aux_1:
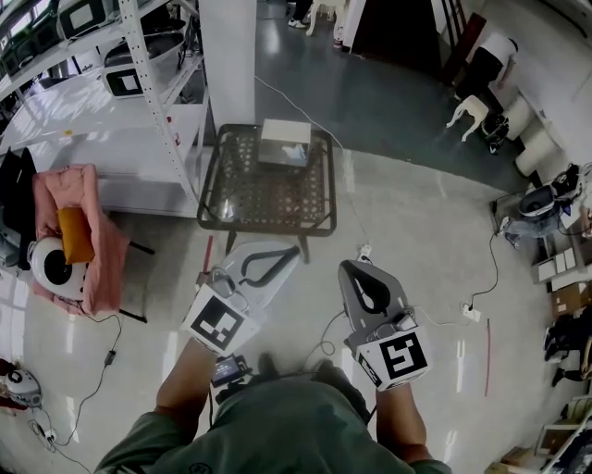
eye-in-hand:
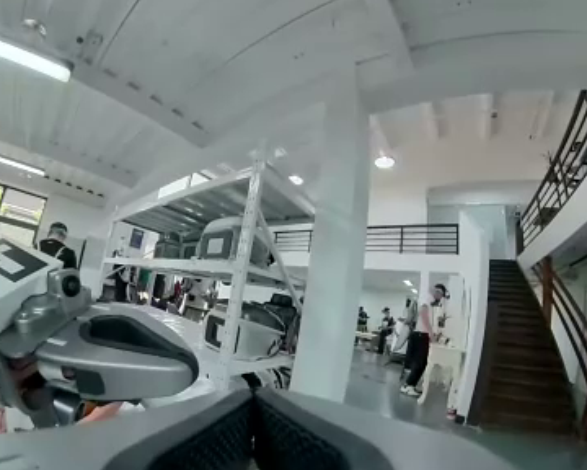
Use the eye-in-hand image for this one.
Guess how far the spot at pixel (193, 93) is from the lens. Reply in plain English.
The photo places the spot at pixel (193, 93) at a depth of 2.00 m.
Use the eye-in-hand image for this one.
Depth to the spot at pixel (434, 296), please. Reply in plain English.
By my estimate, the spot at pixel (434, 296) is 3.52 m from the camera.
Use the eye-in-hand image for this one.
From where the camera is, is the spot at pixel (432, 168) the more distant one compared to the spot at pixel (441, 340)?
Yes.
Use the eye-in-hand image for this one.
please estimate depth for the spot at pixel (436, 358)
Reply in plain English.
In camera coordinates, the spot at pixel (436, 358) has a depth of 2.81 m.
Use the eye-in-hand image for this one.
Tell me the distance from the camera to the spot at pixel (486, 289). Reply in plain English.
The photo places the spot at pixel (486, 289) at a depth of 2.43 m.
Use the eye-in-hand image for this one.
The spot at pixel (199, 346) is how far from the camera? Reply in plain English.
From where the picture was taken, the spot at pixel (199, 346) is about 1.15 m away.
